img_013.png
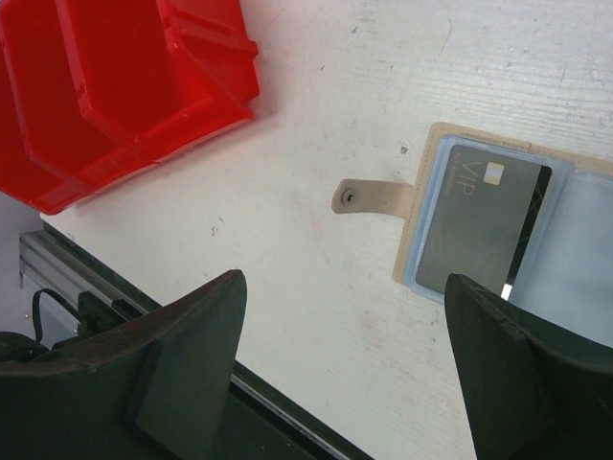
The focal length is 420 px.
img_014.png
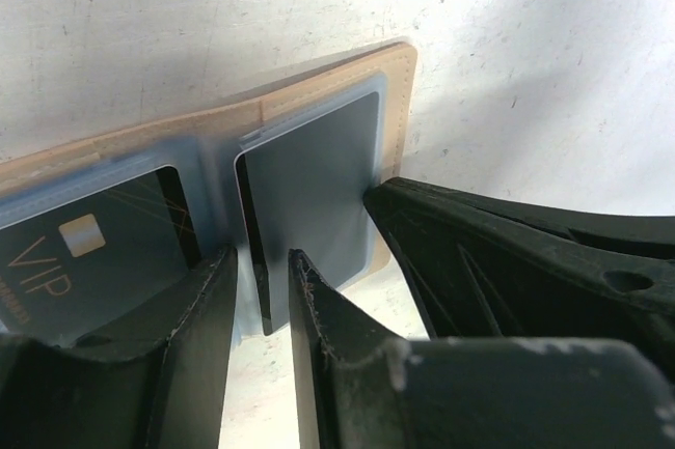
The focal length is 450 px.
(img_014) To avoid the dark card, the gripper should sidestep right.
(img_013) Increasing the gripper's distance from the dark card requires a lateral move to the left.
